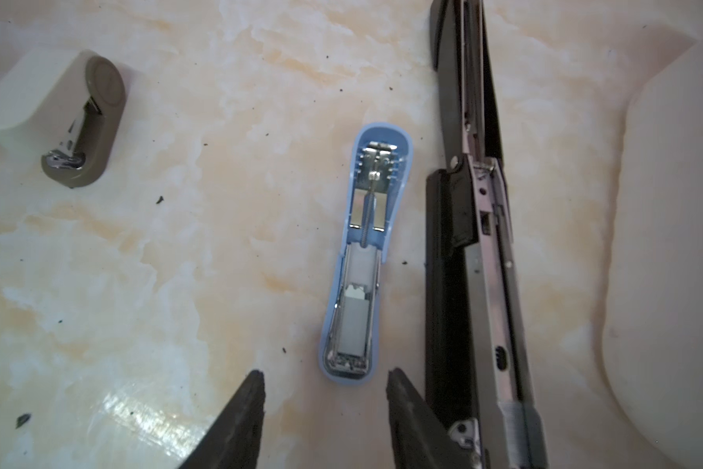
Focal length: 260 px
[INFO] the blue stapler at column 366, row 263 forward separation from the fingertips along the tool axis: 5 cm
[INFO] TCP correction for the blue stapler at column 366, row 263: Right: 2 cm / up: 2 cm
